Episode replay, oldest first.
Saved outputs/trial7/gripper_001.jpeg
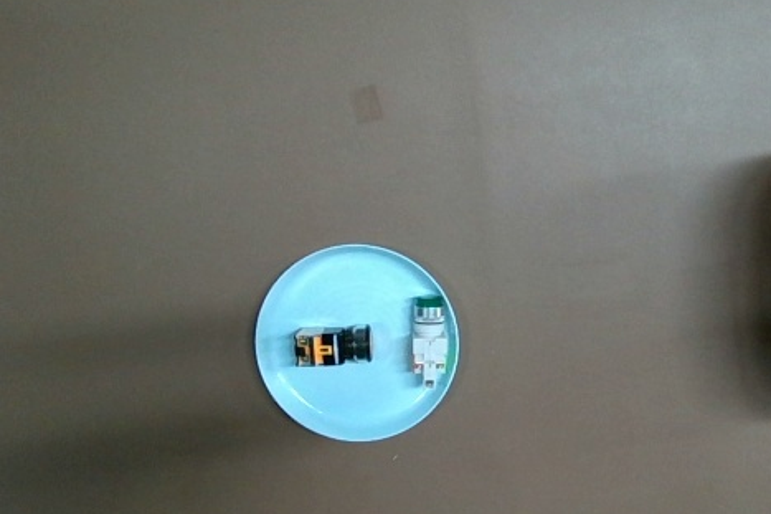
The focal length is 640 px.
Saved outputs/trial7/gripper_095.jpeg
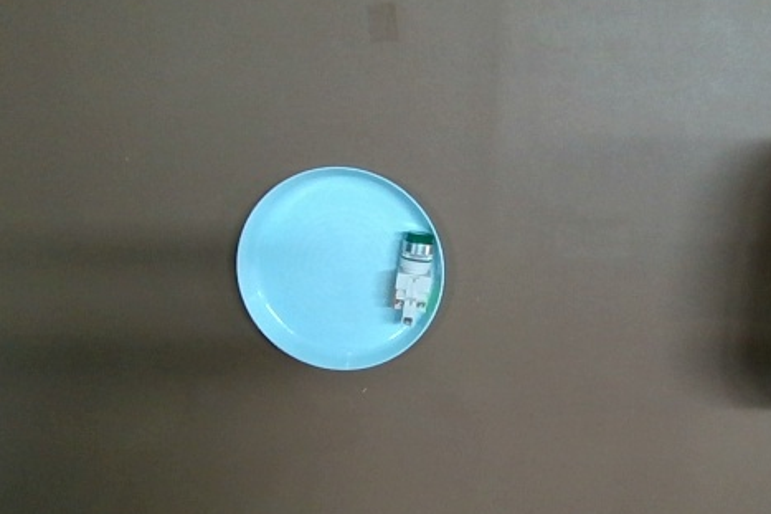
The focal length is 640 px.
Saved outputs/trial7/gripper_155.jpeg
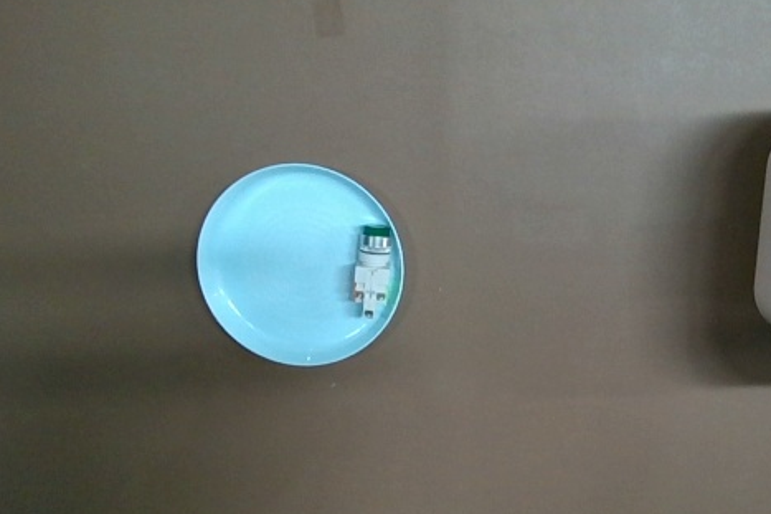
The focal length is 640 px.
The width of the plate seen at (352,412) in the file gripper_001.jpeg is 18.8 cm.
